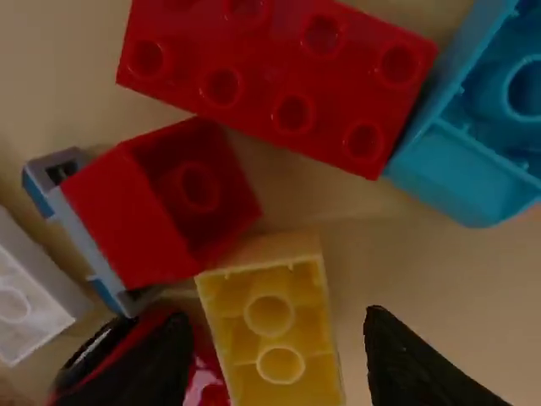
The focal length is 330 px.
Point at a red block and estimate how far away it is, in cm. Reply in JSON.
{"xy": [279, 71], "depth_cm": 7.3}
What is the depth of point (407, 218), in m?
0.104
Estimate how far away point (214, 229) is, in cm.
8.9
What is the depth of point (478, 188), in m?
0.079
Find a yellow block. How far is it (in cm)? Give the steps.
Position in the image: (272, 325)
Opposite edges: (212, 335), (329, 316)
Span in pixels = sqrt((329 - 212)^2 + (335 - 316)^2) = 119 px
Real span: about 3.2 cm
Depth = focal length * real span / span in pixels = 330 * 3.2 / 119 = 8.9 cm
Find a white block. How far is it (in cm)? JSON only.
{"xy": [30, 292], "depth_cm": 10.2}
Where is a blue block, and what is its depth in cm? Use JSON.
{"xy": [482, 144], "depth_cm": 7.9}
